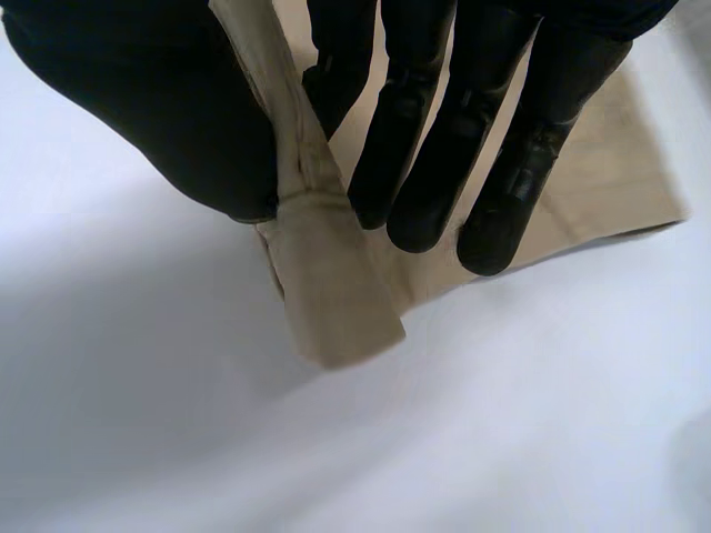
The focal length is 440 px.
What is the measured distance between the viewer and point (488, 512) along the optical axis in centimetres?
20.5

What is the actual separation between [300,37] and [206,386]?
7.06 inches

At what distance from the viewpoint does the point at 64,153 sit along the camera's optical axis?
0.538 feet

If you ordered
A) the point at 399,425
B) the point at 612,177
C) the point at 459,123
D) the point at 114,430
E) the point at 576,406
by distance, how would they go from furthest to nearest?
the point at 612,177
the point at 576,406
the point at 399,425
the point at 114,430
the point at 459,123

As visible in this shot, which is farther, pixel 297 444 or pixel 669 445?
pixel 669 445

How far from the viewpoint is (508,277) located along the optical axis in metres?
0.259

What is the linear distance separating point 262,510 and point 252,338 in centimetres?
6.3

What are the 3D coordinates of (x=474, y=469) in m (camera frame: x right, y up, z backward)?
(0.059, -0.098, -0.208)

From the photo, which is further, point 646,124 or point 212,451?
point 646,124

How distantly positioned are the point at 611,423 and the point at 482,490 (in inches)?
4.40

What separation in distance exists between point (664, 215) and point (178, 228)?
39.6 cm

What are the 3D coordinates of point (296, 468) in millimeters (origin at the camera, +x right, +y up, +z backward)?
(-22, -80, -169)

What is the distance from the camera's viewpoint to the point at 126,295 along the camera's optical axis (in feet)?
0.523

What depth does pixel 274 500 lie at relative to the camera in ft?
0.532

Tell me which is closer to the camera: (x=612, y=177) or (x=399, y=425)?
(x=399, y=425)

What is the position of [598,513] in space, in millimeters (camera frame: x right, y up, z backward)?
(135, -137, -237)

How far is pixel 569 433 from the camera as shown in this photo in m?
0.244

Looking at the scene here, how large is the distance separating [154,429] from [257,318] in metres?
0.054

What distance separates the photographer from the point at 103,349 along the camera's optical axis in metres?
0.151

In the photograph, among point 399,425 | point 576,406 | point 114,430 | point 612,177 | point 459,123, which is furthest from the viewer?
point 612,177

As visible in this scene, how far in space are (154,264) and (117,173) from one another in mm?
40

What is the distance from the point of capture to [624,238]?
13.15 inches

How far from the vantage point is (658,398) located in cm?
29.3
